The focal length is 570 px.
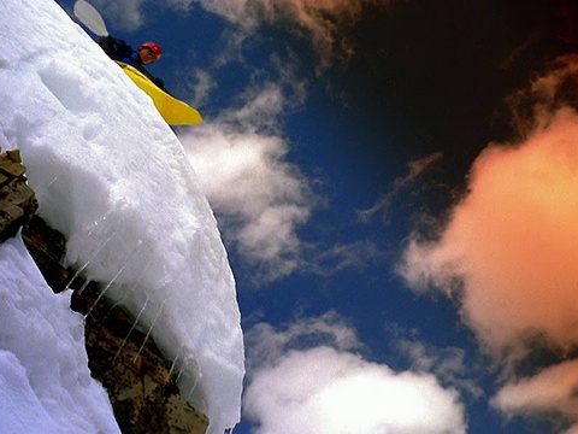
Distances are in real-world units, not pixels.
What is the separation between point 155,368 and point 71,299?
1.14m

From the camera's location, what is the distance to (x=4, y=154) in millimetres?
4164

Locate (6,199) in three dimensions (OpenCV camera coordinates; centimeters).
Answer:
(-199, -12, 394)

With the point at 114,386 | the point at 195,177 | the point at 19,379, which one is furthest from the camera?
the point at 195,177

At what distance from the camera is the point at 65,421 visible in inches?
143

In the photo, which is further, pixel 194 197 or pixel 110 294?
pixel 194 197

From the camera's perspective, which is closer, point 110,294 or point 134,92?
point 110,294

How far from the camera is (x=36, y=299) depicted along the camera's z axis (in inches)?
149

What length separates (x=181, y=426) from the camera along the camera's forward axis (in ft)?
17.2

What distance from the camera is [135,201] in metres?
5.07

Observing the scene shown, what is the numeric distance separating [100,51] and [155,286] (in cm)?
324

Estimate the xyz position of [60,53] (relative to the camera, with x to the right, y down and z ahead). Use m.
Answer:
(-2.31, -1.65, 5.68)

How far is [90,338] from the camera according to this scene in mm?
4704

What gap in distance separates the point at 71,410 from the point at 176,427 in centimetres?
160

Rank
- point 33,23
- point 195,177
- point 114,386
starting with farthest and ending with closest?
point 195,177 > point 33,23 > point 114,386

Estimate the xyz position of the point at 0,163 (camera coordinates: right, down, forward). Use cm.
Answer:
(-209, -39, 405)

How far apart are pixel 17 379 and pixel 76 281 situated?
1.63 m

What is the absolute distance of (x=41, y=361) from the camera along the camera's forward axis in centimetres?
365

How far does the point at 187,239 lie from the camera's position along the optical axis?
223 inches

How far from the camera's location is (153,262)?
5194 mm

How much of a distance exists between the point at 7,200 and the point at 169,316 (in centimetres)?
198

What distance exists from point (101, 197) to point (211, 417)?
2.73 meters

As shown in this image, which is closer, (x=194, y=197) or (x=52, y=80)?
(x=52, y=80)
